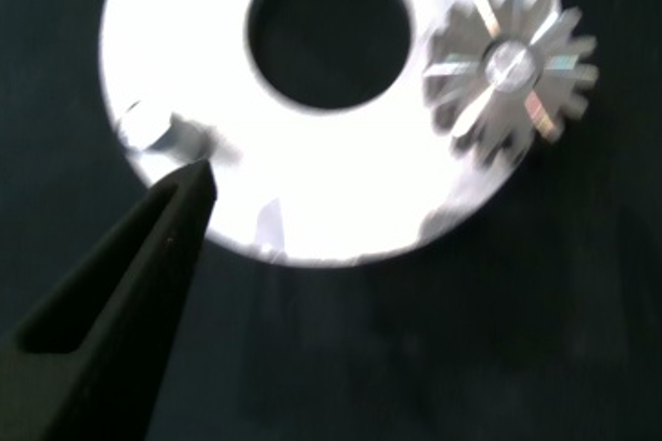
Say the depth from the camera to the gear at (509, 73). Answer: It's roughly 144mm from the lens.
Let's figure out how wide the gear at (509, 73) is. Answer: Close to 39mm.
